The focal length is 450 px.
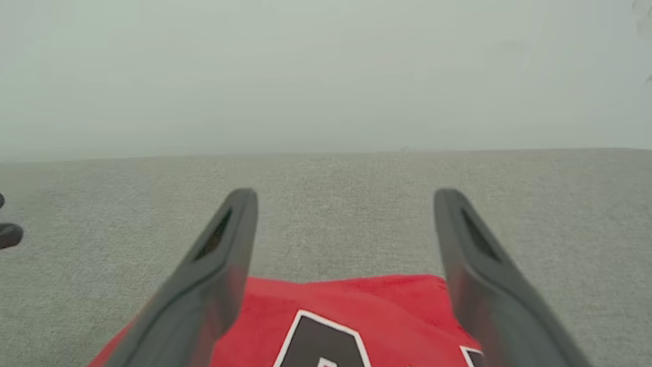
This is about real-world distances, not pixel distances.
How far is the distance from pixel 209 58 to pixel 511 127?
45.3cm

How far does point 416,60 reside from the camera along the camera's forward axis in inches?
23.99

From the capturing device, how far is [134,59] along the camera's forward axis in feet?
2.18

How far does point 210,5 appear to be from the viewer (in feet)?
2.00

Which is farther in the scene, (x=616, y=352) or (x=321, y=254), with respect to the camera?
(x=321, y=254)

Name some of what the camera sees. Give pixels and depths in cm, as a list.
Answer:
- garment (268, 317): 22.0 cm

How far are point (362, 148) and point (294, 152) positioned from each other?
0.11 meters

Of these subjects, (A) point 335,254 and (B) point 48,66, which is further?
(B) point 48,66

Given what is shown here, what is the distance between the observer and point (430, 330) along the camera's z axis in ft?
0.75

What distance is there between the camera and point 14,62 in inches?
27.43

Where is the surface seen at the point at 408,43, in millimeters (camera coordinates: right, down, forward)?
(113, -193, 599)

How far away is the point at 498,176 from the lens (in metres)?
0.42

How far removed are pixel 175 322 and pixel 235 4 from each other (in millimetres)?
602

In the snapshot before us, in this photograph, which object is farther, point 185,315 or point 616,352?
point 616,352

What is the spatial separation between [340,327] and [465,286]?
0.14 m

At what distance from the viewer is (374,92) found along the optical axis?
0.64 m

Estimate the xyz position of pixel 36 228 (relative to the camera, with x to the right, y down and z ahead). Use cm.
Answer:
(-26.8, 4.1, 41.4)

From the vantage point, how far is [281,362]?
20.7 centimetres
